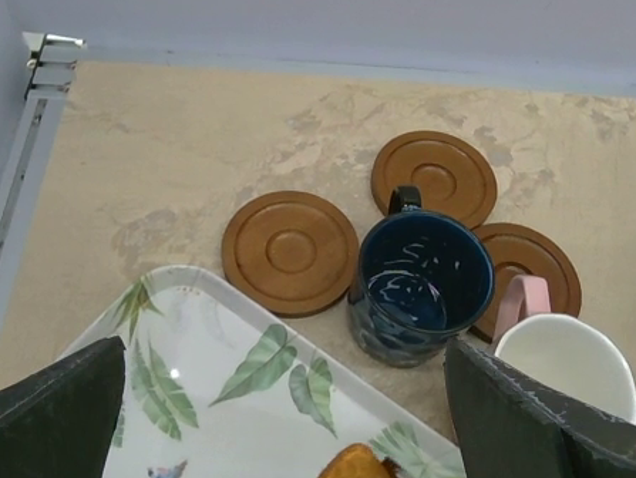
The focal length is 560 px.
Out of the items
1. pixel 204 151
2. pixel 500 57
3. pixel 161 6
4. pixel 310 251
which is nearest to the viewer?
pixel 310 251

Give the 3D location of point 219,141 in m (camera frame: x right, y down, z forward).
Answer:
(-0.088, -0.087, 0.498)

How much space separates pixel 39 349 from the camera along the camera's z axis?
394mm

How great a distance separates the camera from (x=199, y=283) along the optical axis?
0.421m

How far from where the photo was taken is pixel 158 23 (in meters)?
0.544

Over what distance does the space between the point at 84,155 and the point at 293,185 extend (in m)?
0.183

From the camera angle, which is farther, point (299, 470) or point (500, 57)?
point (500, 57)

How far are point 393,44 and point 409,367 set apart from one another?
0.328 m

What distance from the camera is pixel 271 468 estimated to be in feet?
1.185

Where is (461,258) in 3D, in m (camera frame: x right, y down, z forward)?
(0.098, 0.013, 0.381)

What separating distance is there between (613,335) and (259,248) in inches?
11.41

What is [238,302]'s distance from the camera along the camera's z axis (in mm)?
413

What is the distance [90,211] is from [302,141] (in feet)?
0.629

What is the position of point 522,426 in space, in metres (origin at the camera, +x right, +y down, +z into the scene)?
(0.036, 0.033, 0.095)

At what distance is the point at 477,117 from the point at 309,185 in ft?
0.604

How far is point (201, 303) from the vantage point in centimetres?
41.6

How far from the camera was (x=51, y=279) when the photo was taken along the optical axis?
1.379 ft

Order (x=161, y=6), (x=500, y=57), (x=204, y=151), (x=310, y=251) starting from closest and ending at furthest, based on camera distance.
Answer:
(x=310, y=251) < (x=204, y=151) < (x=161, y=6) < (x=500, y=57)

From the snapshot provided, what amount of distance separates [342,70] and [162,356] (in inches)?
12.93

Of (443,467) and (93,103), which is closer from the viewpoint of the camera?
(443,467)

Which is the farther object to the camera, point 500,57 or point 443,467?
point 500,57

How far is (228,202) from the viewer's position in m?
0.467

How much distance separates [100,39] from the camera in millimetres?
560
